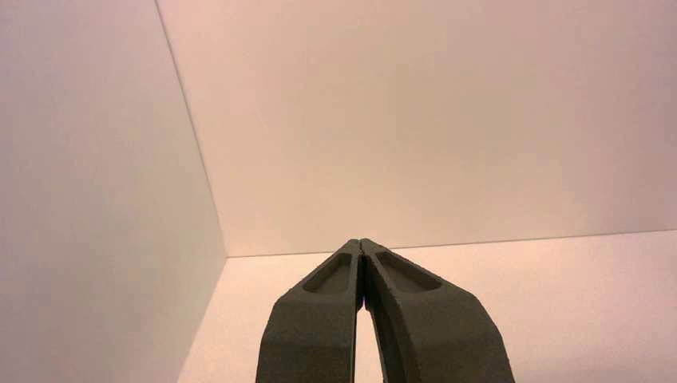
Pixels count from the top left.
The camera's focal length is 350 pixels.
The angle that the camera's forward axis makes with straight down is 59°.
